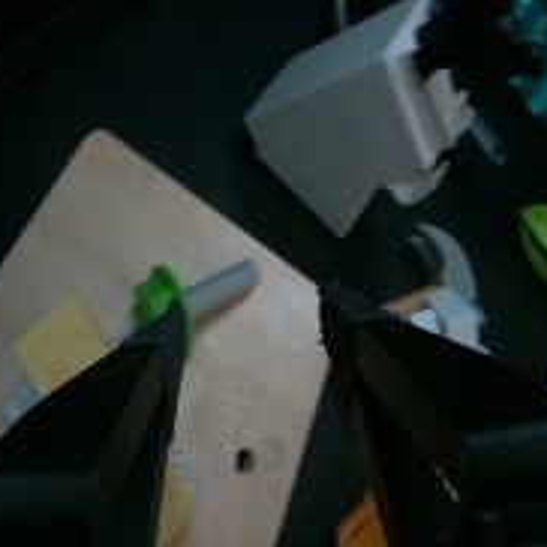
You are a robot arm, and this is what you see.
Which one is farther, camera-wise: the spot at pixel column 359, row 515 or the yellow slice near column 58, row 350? the spot at pixel column 359, row 515
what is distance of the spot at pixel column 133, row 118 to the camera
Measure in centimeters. roughly 31.7 centimeters
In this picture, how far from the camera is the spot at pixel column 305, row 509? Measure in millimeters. roughly 275 millimeters
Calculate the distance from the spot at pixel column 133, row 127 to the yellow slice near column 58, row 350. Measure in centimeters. roughly 14.2 centimeters
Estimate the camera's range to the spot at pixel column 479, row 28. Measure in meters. roughly 0.207 meters
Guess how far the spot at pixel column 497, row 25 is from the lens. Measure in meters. roughly 0.201 meters
